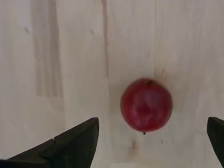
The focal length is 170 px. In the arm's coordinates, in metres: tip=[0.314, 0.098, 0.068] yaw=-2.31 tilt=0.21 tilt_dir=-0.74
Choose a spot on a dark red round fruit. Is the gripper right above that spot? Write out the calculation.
Dark red round fruit: pixel (146, 112)
Going straight down, the gripper lands at: (149, 111)
Error right in the picture ≈ -0.002 m
Error up in the picture ≈ -0.001 m
Picture right, in the arm's axes = (cos(yaw), sin(yaw)) = (cos(-2.31), sin(-2.31)) = (-0.674, -0.739)
Picture up, in the arm's axes = (-sin(yaw), cos(yaw)) = (0.739, -0.674)
Move = error right × picture right + error up × picture up = -0.002 × (-0.674, -0.739) + (-0.001) × (0.739, -0.674) = (0.001, 0.002) m
Goal = tip + move = (0.314, 0.098) + (0.001, 0.002) = (0.315, 0.100) m
Distance to move = √(0.001² + 0.002²) = 0.002 m
Lined up (within 0.02 m)? 0.002 < 0.02, so yes
